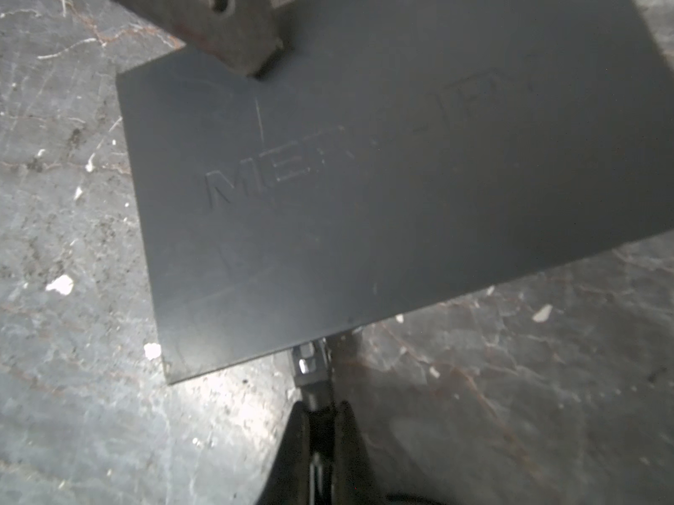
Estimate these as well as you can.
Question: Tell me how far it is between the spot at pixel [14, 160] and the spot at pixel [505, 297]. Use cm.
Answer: 22.3 cm

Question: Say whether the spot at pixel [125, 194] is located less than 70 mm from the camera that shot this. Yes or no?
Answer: No

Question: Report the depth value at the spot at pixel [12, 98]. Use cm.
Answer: 13.4 cm

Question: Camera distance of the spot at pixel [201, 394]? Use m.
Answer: 0.106 m

